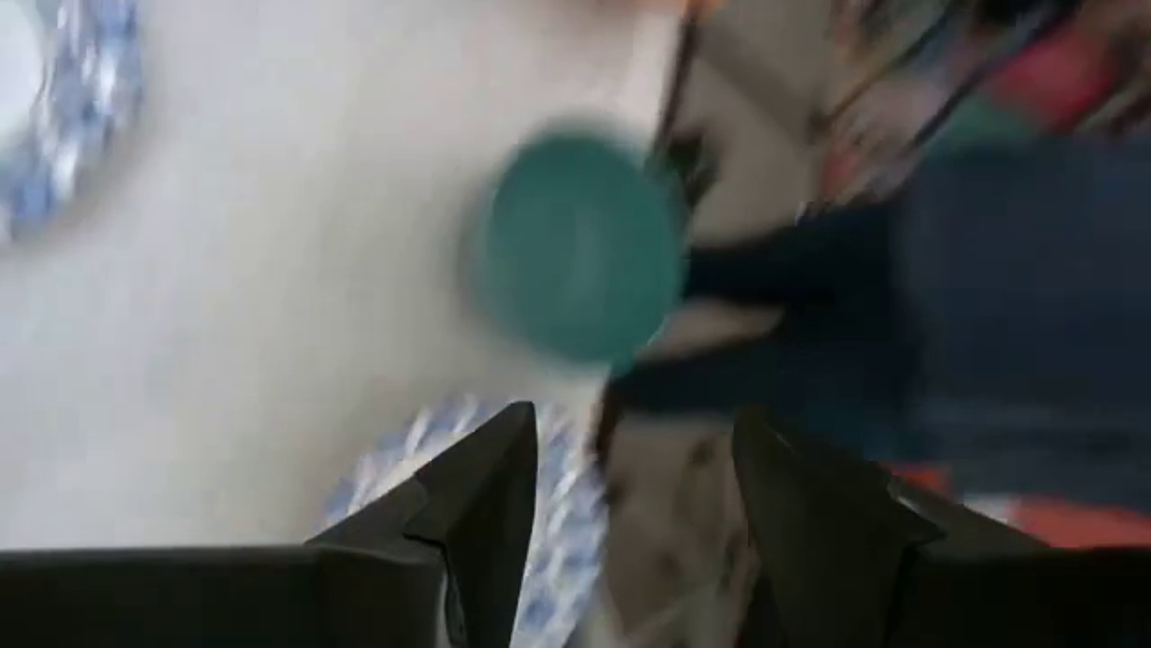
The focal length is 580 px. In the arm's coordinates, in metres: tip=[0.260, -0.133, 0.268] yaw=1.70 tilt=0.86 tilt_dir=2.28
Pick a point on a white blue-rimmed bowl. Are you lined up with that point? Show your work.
White blue-rimmed bowl: pixel (569, 530)
Where the gripper would land if lowered straight down: (239, 397)
Error right in the image ≈ 0.220 m
Error up in the image ≈ -0.104 m
Image right, in the arm's axes = (cos(yaw), sin(yaw)) = (cos(1.70), sin(1.70)) = (-0.129, 0.992)
Image up, in the arm's axes = (-sin(yaw), cos(yaw)) = (-0.992, -0.129)
Move = error right * image right + error up * image up = 0.220 * (-0.129, 0.992) + (-0.104) * (-0.992, -0.129) = (0.075, 0.232) m
Target = tip + move = (0.260, -0.133) + (0.075, 0.232) = (0.335, 0.099) m
Distance to move = sqrt(0.075^2 + 0.232^2) = 0.244 m
Lined up (within 0.02 m)? 0.244 >= 0.02, so no
